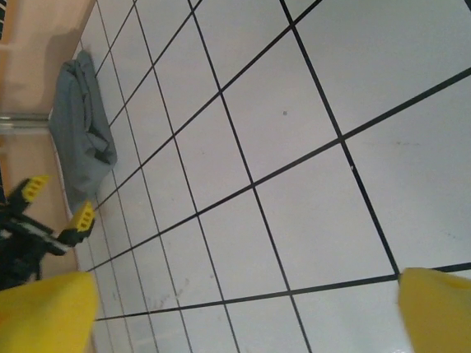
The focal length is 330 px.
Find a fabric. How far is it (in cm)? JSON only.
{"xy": [79, 127], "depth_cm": 54.3}
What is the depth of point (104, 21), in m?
0.516
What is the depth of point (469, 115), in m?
0.177
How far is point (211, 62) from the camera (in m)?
0.334
